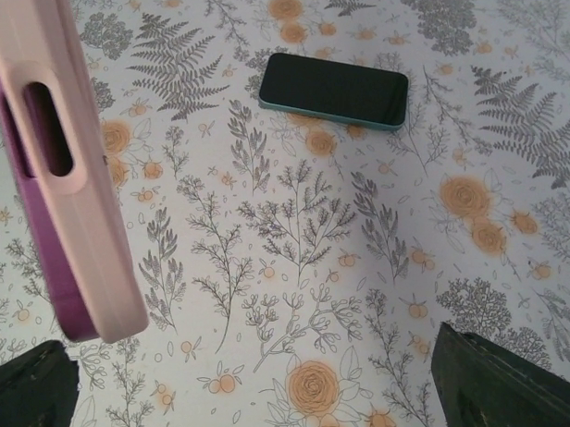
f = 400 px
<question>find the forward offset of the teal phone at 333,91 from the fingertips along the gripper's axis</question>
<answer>That'd be 34.7 cm.</answer>
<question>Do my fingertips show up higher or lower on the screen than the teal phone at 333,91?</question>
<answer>The fingertips are lower in the photo.</answer>
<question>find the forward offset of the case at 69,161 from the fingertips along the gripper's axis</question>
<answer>That'd be 0.9 cm.</answer>
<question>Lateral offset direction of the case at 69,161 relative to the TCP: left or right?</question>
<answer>Left, as far as I can tell.</answer>
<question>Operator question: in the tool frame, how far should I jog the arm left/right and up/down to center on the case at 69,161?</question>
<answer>You'd move 4.2 cm to the left and 4.6 cm up.</answer>
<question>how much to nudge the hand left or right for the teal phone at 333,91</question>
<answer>Probably 6.8 cm to the right.</answer>
